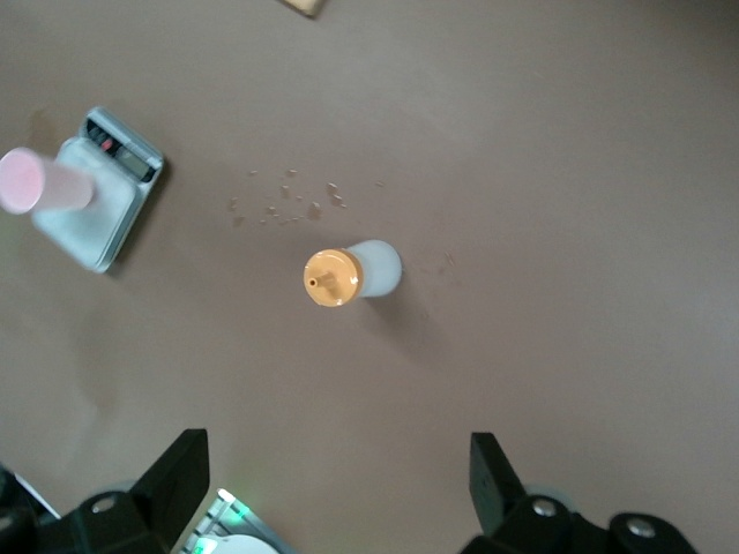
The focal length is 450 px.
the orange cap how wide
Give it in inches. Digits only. 2.1
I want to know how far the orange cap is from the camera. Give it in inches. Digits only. 15.9
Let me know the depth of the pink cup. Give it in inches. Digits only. 21.4
